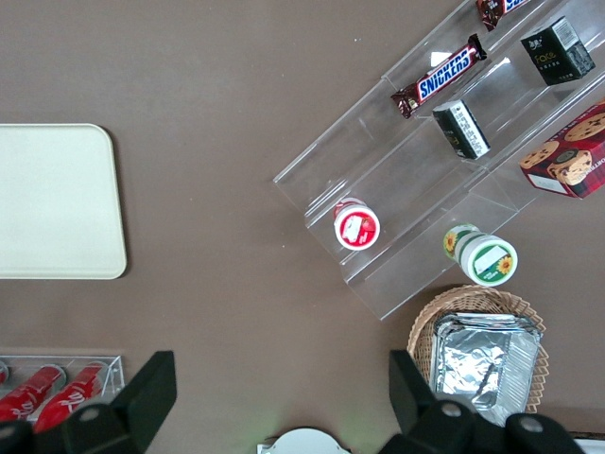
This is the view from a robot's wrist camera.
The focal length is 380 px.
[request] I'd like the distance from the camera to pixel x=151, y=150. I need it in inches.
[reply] 22.9
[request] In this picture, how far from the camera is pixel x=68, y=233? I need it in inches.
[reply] 24.3
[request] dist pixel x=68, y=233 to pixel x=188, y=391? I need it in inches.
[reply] 13.8
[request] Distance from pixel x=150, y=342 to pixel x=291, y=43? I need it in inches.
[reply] 21.9
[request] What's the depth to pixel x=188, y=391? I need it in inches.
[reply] 27.4
